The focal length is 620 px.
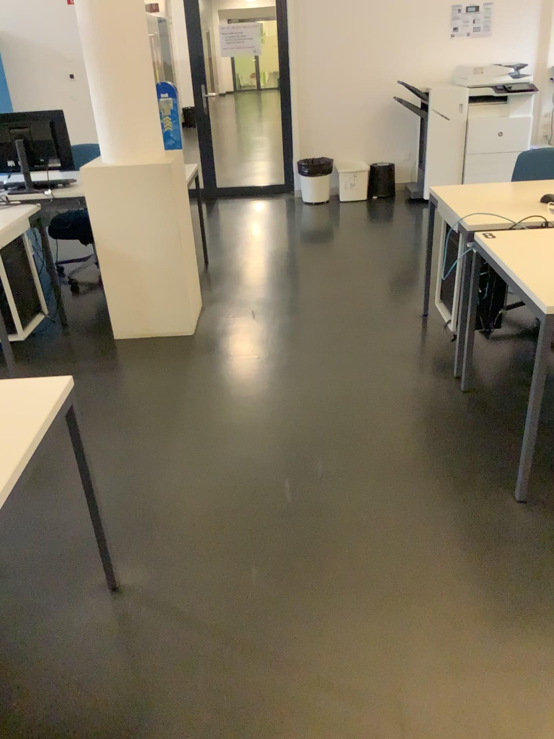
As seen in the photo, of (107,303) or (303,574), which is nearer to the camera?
(303,574)

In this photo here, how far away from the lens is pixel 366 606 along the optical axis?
5.82ft

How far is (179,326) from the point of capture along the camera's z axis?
11.7ft

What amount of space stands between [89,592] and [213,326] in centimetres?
201

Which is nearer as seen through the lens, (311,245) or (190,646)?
(190,646)

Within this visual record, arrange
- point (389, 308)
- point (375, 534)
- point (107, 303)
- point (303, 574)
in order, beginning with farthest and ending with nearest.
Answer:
point (389, 308)
point (107, 303)
point (375, 534)
point (303, 574)

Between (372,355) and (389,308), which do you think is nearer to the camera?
(372,355)

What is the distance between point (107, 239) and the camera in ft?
11.0

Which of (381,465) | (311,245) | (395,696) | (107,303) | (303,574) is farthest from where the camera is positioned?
(311,245)

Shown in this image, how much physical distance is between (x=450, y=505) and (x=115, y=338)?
2189 mm

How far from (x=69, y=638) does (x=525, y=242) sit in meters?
2.08

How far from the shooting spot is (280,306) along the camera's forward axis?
3879 millimetres

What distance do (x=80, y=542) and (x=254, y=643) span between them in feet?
2.37

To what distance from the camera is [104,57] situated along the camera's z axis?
9.84ft

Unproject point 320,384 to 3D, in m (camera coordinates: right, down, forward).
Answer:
(0.21, 0.11, 2.97)

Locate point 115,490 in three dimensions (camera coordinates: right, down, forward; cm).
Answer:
(-60, 48, 231)

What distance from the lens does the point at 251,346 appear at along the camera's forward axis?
134 inches

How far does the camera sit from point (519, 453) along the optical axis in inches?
85.8

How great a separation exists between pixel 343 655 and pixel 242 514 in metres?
0.66

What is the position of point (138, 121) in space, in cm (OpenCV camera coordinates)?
(-71, -124, 318)

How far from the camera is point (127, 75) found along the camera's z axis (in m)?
3.07

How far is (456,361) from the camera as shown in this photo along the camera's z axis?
2869mm

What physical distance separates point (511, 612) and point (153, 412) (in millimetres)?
1698
